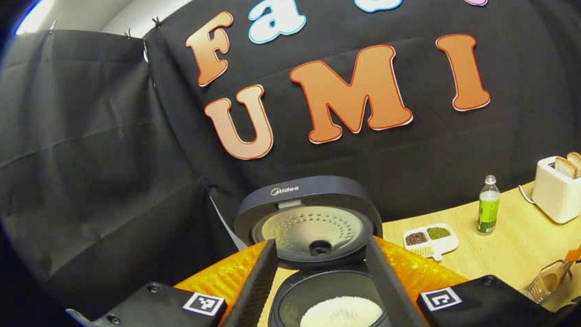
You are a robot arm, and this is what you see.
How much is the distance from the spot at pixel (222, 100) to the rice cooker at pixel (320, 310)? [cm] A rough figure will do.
~90 centimetres.
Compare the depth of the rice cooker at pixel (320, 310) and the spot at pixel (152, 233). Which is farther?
The spot at pixel (152, 233).
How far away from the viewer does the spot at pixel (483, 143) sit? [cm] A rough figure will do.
~53 centimetres.
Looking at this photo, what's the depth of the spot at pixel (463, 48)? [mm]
~449 millimetres.
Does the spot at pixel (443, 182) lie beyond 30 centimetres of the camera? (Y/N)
Y.
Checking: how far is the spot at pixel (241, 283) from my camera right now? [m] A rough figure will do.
~0.10 metres.
